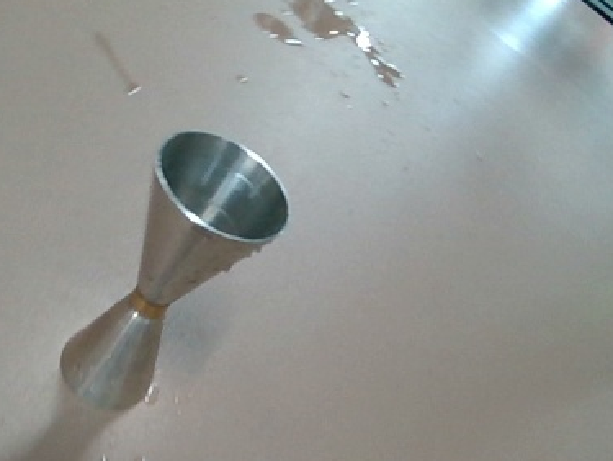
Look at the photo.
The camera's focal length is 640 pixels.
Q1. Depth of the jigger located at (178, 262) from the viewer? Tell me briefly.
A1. The jigger located at (178, 262) sits 202 mm from the camera.

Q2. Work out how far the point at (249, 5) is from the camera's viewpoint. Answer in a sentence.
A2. The camera's distance to the point at (249, 5) comes out to 607 mm.

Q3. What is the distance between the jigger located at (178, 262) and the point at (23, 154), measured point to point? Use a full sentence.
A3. The vector from the jigger located at (178, 262) to the point at (23, 154) has a length of 173 mm.

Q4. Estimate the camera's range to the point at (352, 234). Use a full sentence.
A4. Seen from the camera, the point at (352, 234) lies at a depth of 446 mm.

